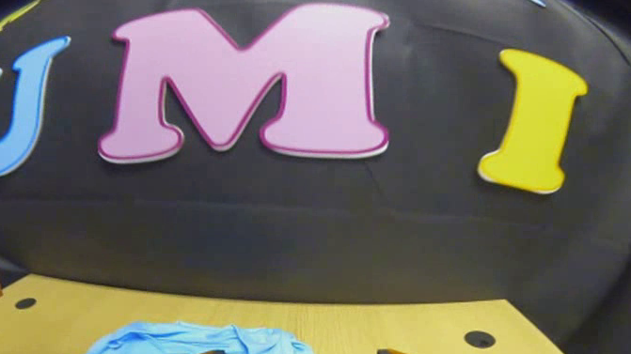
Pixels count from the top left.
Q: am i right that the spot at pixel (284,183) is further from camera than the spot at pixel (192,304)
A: no
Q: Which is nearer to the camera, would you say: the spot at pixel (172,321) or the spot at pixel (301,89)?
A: The spot at pixel (301,89) is in front.
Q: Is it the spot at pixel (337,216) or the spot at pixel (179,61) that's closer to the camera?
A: The spot at pixel (179,61), I think.
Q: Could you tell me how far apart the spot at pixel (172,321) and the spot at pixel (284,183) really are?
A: 0.340 meters
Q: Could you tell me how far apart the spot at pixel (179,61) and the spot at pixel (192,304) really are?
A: About 0.485 meters.
